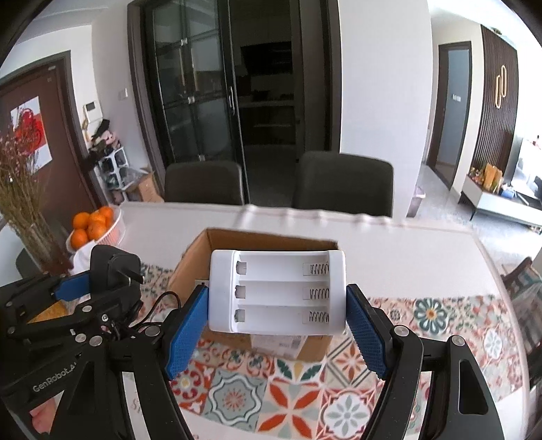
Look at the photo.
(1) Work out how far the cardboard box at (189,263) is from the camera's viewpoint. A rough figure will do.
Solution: 13 inches.
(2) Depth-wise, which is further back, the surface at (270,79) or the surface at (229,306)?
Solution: The surface at (270,79).
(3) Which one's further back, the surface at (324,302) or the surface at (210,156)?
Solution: The surface at (210,156).
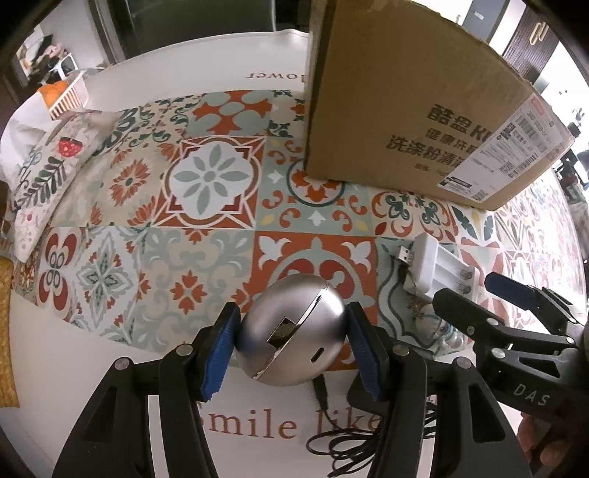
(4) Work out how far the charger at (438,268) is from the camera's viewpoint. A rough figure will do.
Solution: 6 inches.
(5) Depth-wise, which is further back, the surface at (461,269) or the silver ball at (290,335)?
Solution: The surface at (461,269).
